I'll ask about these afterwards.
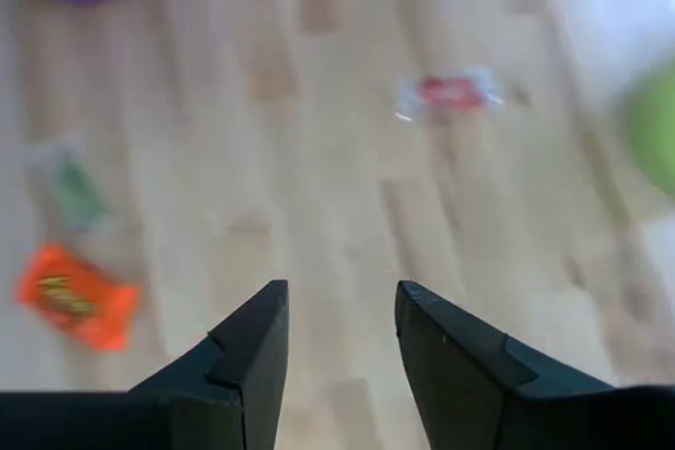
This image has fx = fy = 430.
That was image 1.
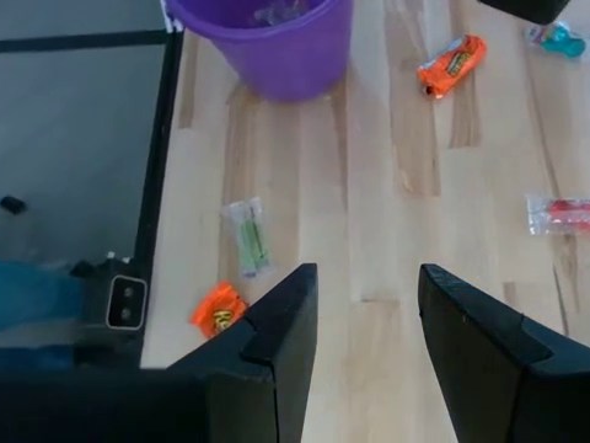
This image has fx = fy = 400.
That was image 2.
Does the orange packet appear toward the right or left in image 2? right
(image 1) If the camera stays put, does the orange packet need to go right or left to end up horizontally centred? right
